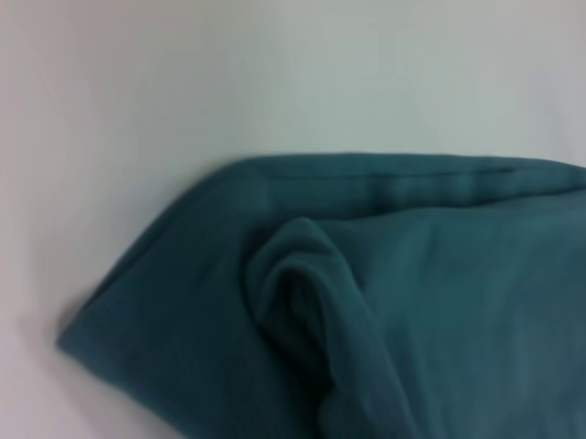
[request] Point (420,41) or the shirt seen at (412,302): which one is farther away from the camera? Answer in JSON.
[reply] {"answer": "point (420,41)"}
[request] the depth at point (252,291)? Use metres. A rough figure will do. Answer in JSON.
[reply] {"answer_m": 0.21}
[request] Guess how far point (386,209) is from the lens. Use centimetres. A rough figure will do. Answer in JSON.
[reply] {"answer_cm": 28}
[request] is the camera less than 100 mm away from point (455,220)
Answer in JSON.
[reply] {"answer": false}
